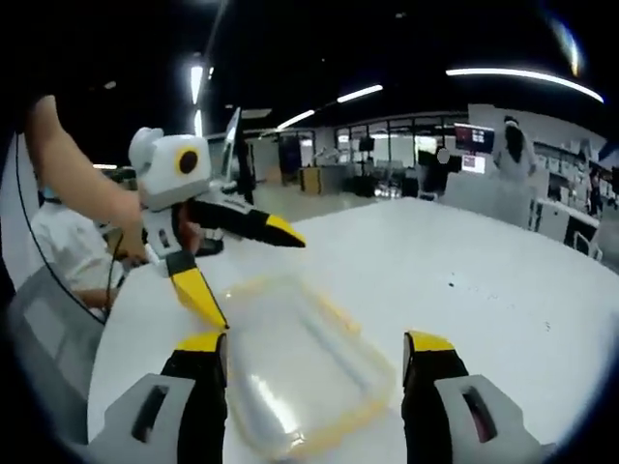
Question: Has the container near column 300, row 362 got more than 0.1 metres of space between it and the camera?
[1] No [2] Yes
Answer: 2

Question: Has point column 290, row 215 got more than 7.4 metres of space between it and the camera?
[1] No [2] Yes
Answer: 1

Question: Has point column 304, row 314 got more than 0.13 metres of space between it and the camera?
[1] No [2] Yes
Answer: 2

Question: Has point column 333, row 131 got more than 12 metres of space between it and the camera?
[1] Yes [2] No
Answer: 2

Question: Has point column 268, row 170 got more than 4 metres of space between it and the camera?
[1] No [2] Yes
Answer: 2

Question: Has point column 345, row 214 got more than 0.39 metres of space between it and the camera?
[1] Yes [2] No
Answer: 1

